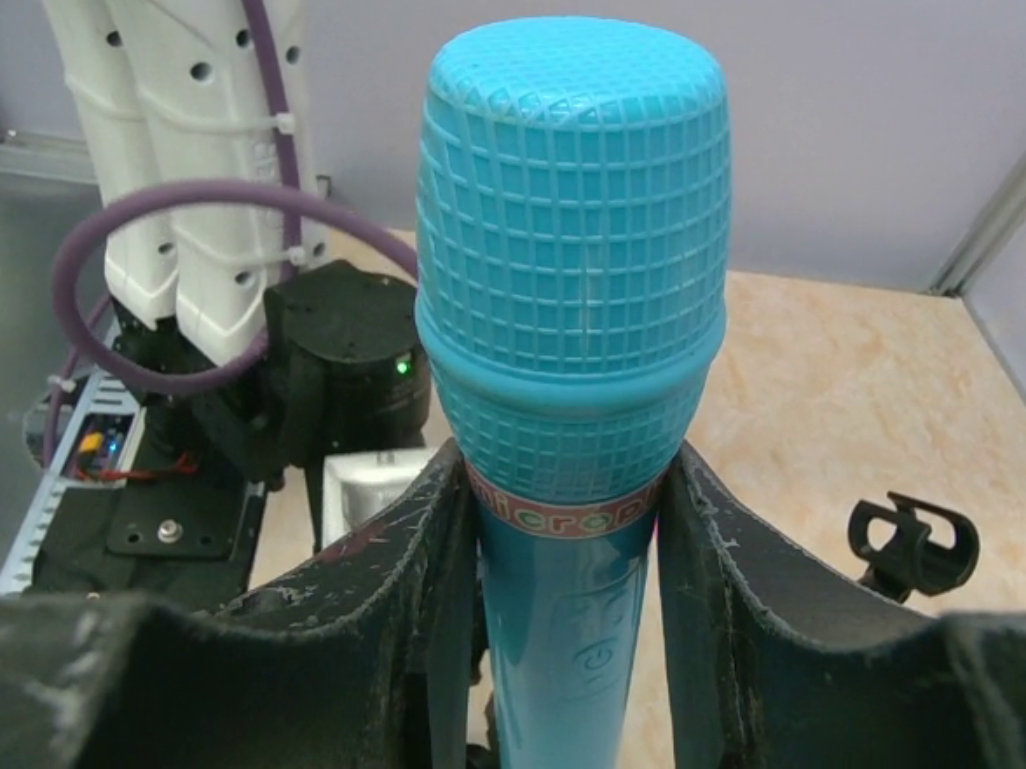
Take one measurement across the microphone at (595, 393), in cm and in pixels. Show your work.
Real size ~ 3.8 cm
Edge pixels: (439, 391), (700, 395)
Size in the image = sqrt((700 - 439)**2 + (395 - 391)**2) = 261 px
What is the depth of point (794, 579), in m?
0.08
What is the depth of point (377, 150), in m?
0.72
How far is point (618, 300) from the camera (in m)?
0.09
